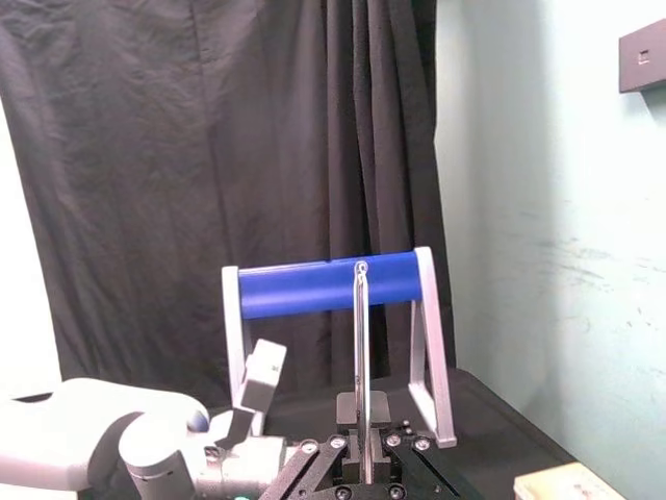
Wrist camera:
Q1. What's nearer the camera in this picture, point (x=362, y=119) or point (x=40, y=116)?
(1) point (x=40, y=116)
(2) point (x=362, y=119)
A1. 2

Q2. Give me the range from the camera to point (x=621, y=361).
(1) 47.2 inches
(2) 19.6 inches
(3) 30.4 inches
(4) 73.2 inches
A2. 3

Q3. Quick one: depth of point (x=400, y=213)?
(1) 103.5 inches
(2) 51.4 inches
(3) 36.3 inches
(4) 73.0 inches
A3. 3

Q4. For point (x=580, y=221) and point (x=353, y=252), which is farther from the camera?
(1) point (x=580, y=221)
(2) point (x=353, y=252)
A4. 2

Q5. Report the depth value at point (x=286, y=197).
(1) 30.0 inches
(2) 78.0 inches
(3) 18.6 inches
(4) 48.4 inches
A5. 4

